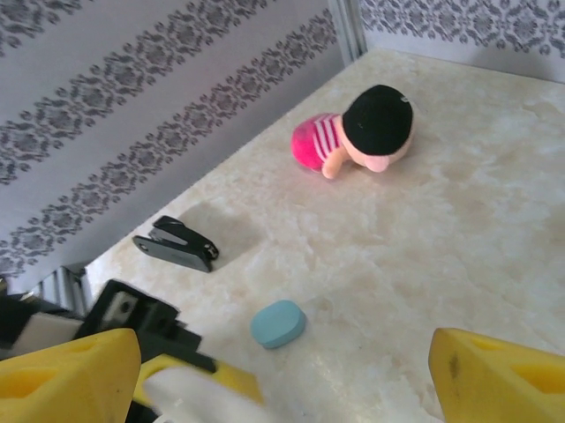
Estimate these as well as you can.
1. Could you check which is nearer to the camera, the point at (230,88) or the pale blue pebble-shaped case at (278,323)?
the pale blue pebble-shaped case at (278,323)
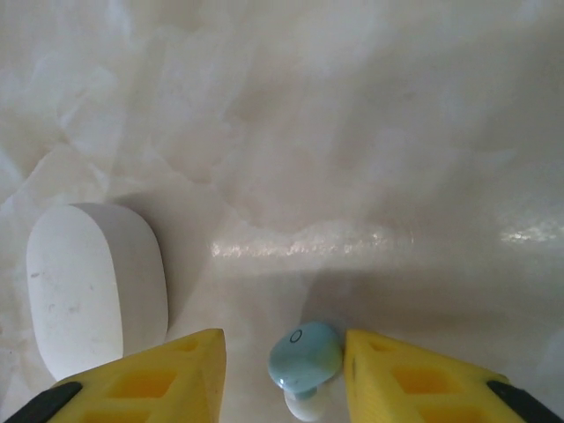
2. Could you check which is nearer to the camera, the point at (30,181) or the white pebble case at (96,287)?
the white pebble case at (96,287)
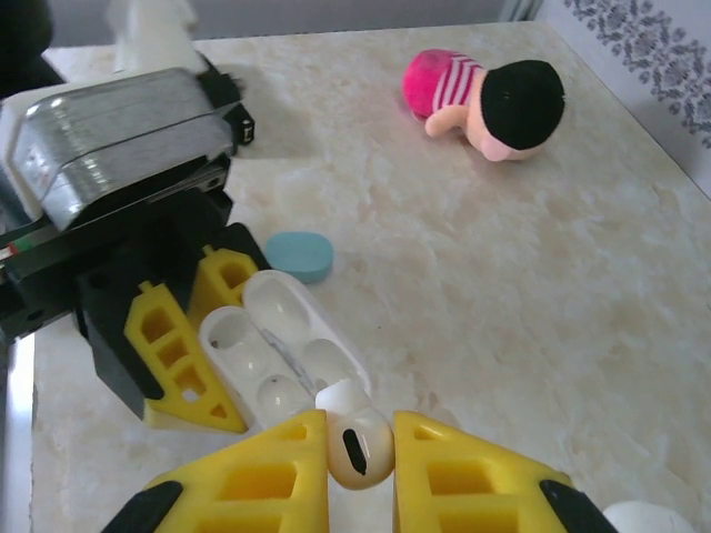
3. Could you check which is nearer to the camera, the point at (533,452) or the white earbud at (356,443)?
the white earbud at (356,443)
